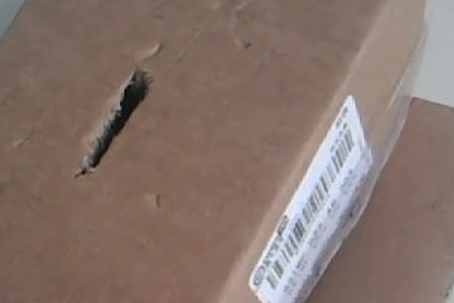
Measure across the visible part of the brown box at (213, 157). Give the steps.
Physical span ≈ 15.2 cm
Endpoints: (3, 39), (340, 229)
Span in pixels = sqrt((340 - 3)^2 + (229 - 39)^2) = 387 px
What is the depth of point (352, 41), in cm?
25.2
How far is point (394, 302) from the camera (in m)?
0.321
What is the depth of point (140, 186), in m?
0.255
